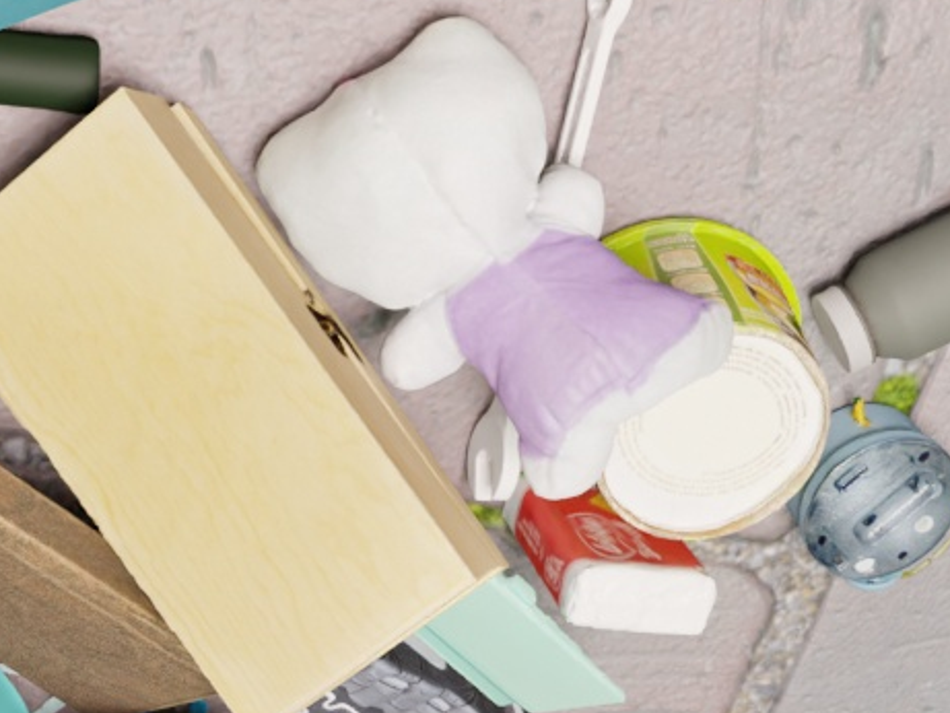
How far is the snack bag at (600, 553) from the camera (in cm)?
95.6
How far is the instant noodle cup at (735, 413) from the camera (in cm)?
92.2
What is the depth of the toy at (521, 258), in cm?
82.4
